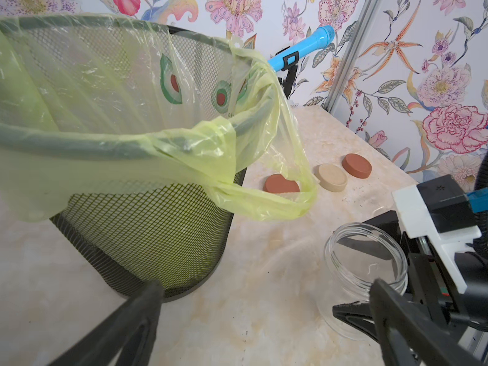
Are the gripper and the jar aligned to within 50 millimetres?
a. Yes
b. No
b.
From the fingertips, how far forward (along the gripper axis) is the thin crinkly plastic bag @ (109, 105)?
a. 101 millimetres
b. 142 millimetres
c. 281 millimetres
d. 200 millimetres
d.
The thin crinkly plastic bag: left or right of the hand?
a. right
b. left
b.
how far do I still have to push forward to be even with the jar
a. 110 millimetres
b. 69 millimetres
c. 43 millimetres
a.
